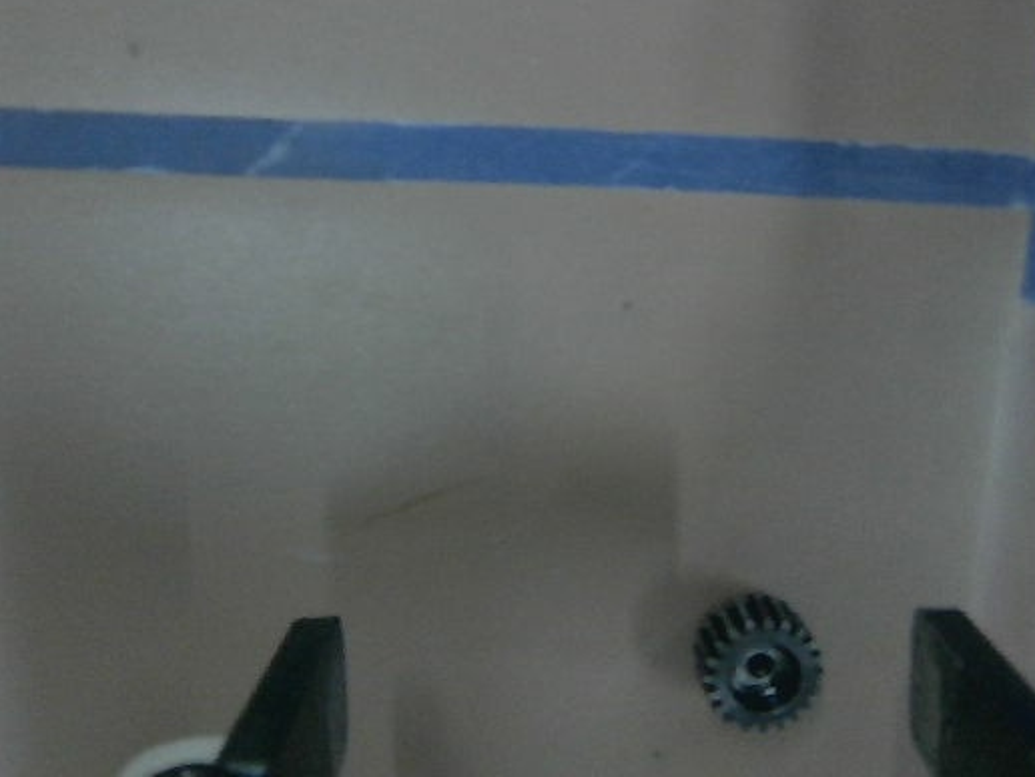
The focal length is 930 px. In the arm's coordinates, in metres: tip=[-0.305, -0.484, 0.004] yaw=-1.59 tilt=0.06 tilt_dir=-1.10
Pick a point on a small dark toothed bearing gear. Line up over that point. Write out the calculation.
Small dark toothed bearing gear: pixel (755, 647)
Where the gripper would land: (612, 601)
Offset right in the image ≈ 0.025 m
Offset up in the image ≈ -0.007 m
Image right, in the arm's axes = (cos(yaw), sin(yaw)) = (cos(-1.59), sin(-1.59)) = (-0.019, -1.000)
Image up, in the arm's axes = (-sin(yaw), cos(yaw)) = (1.000, -0.019)
Move = offset right * image right + offset up * image up = 0.025 * (-0.019, -1.000) + (-0.007) * (1.000, -0.019) = (-0.007, -0.025) m
New position = tip + move = (-0.305, -0.484) + (-0.007, -0.025) = (-0.312, -0.509) m
Distance to move = sqrt((-0.007)^2 + (-0.025)^2) = 0.026 m
Already lined up (within 0.02 m)? 0.026 >= 0.02, so no
